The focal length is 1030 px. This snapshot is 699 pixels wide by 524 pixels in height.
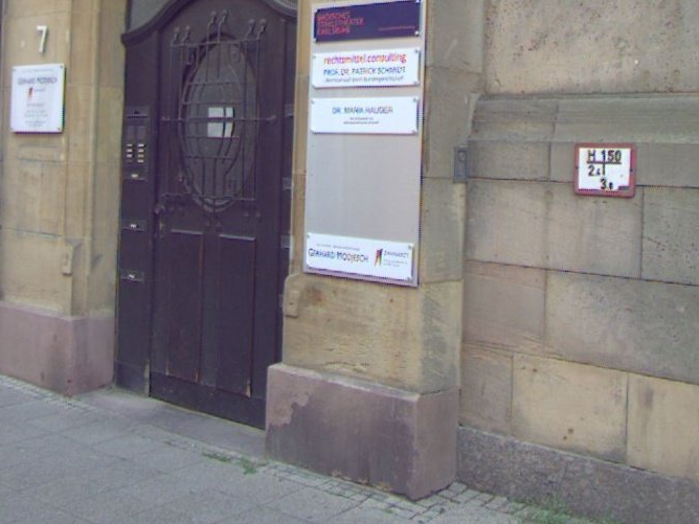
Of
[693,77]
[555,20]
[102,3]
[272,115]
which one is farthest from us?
[102,3]

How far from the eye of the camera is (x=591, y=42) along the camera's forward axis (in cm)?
429

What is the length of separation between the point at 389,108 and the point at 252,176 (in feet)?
4.03

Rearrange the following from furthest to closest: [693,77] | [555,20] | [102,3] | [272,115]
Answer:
[102,3] > [272,115] > [555,20] > [693,77]

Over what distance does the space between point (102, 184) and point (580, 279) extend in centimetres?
306

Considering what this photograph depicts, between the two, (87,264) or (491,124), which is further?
(87,264)

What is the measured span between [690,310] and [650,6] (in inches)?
44.6

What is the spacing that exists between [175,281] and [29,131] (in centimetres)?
136

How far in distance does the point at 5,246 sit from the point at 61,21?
4.72 ft

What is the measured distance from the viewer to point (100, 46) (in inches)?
236

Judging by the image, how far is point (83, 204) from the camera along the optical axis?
238 inches

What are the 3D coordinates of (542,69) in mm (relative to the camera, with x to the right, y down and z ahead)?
(806, -784, 4421)

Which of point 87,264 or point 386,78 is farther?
point 87,264

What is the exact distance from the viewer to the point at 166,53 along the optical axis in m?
5.77

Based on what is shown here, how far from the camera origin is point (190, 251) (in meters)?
5.62

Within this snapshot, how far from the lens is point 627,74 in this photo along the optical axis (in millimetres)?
4189

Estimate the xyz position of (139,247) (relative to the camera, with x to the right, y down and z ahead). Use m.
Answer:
(-1.26, -0.08, 6.08)

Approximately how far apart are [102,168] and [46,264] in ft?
2.10

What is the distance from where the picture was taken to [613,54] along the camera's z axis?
4225 mm

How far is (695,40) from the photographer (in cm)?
403

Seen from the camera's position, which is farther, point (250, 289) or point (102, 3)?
point (102, 3)

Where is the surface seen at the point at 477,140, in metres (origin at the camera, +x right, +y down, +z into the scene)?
(0.55, -0.51, 4.55)

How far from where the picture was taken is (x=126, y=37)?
19.5ft
